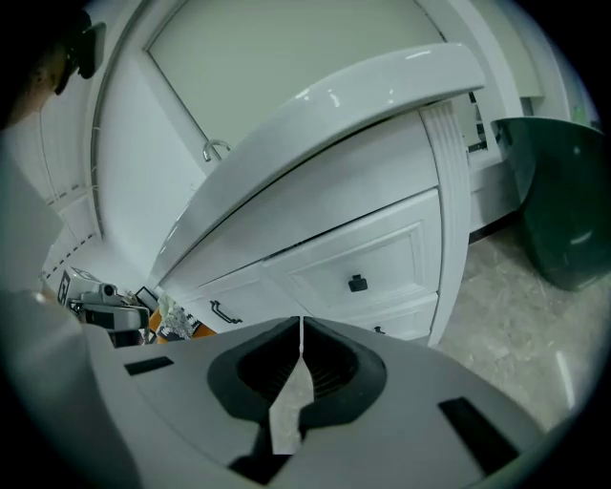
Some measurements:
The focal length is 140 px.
Question: So which is further, the white vanity cabinet located at x=286, y=230 or point x=229, y=120?
Answer: Point x=229, y=120.

Question: What's the depth to point x=427, y=219?
Answer: About 6.2 in.

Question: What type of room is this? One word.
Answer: Bathroom

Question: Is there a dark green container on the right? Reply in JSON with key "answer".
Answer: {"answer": "yes"}

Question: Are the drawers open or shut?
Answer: The drawers are shut.

Question: Quick one: depth of point x=188, y=212?
Answer: About 6.6 in.

